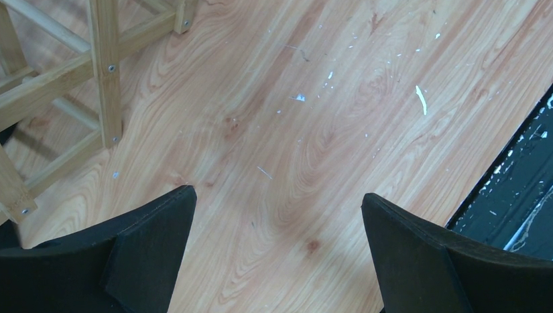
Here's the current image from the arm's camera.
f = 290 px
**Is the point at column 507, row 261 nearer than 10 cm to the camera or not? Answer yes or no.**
Yes.

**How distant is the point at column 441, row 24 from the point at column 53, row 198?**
490 mm.

